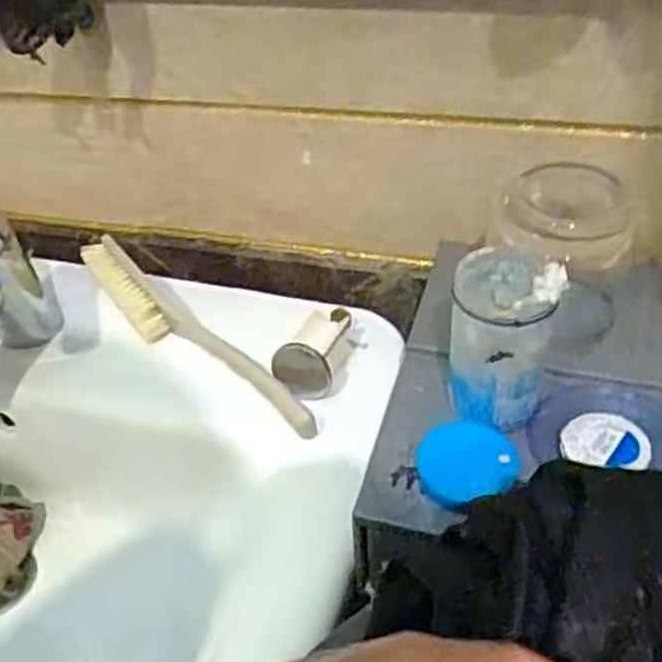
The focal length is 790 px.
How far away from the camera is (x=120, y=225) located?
0.655 meters

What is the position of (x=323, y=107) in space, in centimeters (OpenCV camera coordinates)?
(-0.5, -14.9, 53.3)

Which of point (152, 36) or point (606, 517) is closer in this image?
point (606, 517)

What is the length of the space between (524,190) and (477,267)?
0.252 feet

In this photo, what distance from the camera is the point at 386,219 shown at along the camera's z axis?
0.573m

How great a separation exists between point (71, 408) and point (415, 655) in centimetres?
39.2

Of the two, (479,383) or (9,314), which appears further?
(9,314)

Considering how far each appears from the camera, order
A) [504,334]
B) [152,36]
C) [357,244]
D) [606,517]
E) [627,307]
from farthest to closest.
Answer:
[357,244] → [152,36] → [627,307] → [504,334] → [606,517]

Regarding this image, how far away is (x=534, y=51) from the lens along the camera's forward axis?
46.2 cm

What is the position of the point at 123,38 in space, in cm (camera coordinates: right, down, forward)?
(-14.4, -20.2, 54.8)

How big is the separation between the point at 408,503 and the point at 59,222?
0.441 m

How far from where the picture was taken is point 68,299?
2.025 ft

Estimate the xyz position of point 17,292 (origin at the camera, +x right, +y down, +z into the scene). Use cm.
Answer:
(-20.5, -2.5, 51.2)

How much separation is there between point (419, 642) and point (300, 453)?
0.852 ft

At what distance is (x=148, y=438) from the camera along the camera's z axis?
0.533 metres

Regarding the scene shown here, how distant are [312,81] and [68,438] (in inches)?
11.91

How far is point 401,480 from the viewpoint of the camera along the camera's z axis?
1.297 feet

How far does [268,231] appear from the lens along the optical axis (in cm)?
61.7

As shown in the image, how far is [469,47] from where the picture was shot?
1.568 feet

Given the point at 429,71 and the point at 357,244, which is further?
the point at 357,244

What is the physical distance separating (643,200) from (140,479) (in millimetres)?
371

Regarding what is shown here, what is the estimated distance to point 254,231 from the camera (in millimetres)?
622

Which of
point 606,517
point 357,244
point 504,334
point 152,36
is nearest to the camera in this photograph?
point 606,517
